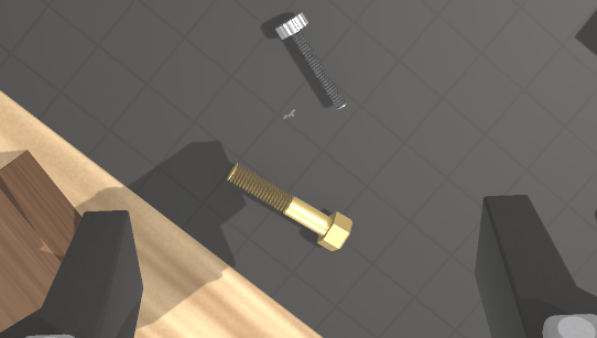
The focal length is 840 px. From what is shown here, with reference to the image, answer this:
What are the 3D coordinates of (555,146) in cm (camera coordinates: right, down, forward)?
(6.3, -0.5, 20.4)

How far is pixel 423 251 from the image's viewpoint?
208mm

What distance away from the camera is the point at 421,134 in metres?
0.20

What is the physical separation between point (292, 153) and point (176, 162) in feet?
0.09

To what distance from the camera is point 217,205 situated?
0.20 m

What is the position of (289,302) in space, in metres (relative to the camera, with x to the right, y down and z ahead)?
(-0.002, 0.033, 0.208)

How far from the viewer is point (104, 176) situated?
0.656 ft

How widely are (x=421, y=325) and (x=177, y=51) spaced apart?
0.296ft

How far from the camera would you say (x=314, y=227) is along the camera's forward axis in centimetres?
19.8

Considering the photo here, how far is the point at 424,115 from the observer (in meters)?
0.20

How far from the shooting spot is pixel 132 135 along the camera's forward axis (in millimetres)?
197

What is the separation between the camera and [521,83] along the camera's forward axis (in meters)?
0.20

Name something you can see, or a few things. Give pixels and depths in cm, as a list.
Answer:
- bolt (295,208): 19.7 cm
